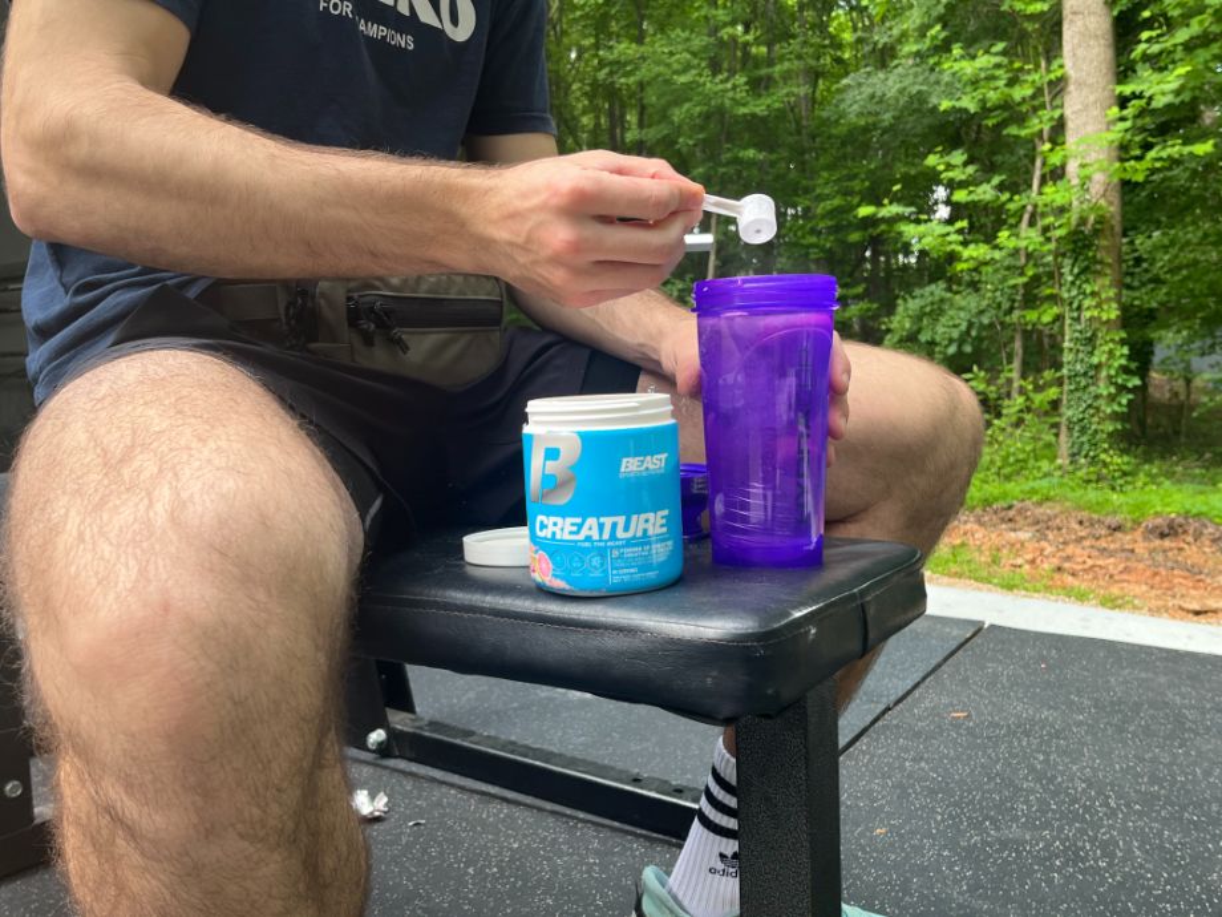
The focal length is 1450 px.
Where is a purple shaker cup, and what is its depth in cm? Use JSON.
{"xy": [767, 415], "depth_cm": 84.1}
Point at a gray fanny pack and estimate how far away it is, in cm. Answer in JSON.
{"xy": [377, 322], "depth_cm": 106.6}
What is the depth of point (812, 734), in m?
0.808
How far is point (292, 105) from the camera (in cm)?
106.5
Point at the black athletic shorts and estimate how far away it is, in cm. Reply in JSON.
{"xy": [395, 415], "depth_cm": 105.5}
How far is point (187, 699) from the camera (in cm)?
71.7
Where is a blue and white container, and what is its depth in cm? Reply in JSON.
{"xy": [602, 493], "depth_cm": 78.9}
